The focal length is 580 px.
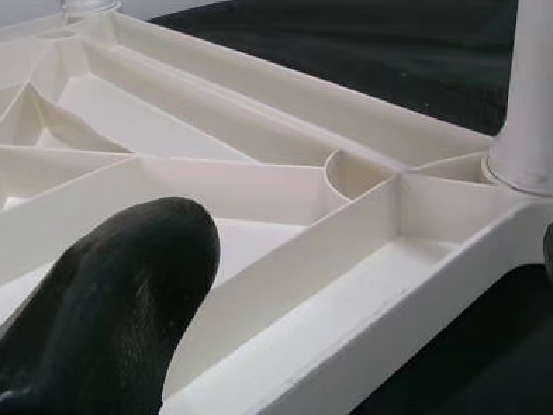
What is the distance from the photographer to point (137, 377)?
0.07 metres

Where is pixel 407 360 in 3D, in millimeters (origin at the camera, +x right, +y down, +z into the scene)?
(44, 51, 191)

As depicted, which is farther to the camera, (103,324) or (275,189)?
(275,189)

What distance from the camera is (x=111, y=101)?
16.64 inches

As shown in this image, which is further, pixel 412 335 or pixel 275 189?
pixel 275 189

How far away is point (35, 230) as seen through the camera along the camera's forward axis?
0.891ft

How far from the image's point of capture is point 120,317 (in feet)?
0.23

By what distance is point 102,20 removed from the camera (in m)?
0.51

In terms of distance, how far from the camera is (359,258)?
233 mm

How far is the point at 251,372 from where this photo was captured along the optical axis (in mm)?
199

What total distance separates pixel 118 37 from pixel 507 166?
39.6 cm

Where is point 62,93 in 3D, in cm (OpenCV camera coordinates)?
(-16.0, -8.6, 44.2)

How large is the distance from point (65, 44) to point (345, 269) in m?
0.34

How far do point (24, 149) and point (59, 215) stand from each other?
0.179 ft

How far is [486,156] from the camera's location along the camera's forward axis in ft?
0.75

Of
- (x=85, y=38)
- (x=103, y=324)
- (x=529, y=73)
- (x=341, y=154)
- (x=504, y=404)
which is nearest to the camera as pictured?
(x=103, y=324)

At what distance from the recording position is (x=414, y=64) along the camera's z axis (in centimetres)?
41.2

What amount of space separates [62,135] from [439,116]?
22.7 centimetres

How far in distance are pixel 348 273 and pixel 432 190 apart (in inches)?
1.92

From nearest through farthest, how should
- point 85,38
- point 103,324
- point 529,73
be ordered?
point 103,324 → point 529,73 → point 85,38

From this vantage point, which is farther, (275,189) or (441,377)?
(275,189)

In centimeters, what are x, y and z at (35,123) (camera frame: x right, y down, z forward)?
(-14.9, -5.3, 36.9)

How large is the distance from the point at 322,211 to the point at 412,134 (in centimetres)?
6.4
